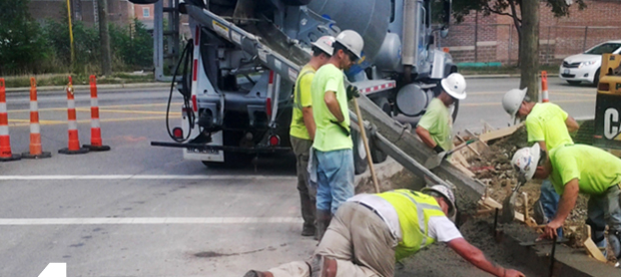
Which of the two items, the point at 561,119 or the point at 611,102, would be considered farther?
the point at 611,102

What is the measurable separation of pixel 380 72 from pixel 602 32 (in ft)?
82.1

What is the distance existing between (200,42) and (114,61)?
71.7 feet

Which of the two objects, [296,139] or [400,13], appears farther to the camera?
[400,13]

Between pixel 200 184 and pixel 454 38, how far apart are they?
87.0 ft

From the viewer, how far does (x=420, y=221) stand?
5689 mm

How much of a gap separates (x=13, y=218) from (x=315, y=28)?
4.30 meters

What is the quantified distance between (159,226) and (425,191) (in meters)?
3.11

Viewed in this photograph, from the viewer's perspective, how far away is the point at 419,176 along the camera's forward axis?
816cm

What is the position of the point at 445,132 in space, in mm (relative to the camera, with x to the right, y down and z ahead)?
(1370, -56, 8281)

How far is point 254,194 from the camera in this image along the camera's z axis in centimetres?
980

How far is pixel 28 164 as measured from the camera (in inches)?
464

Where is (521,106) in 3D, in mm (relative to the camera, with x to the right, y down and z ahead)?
(1961, -294, 7557)

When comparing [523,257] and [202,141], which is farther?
[202,141]

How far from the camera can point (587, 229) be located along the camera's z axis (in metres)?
7.23

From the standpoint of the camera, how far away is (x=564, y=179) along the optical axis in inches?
247

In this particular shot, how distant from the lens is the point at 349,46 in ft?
22.7

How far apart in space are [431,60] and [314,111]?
8776mm

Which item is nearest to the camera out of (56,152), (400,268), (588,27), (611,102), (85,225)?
(400,268)

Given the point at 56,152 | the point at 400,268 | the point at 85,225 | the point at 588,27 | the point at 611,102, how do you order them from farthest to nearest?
the point at 588,27
the point at 56,152
the point at 611,102
the point at 85,225
the point at 400,268

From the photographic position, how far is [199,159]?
433 inches

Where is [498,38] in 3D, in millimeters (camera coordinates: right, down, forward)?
(8097, -4297, 35094)

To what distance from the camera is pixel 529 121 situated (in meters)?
7.04
